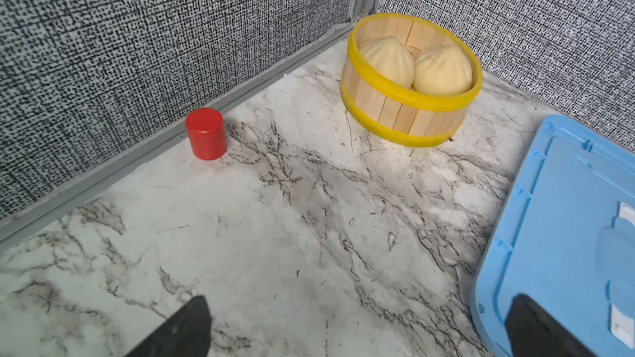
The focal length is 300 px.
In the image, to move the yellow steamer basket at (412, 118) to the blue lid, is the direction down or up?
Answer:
Down
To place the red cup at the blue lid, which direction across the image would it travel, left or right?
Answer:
Right
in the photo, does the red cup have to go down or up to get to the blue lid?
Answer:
Down
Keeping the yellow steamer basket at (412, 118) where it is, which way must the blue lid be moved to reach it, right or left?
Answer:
Left
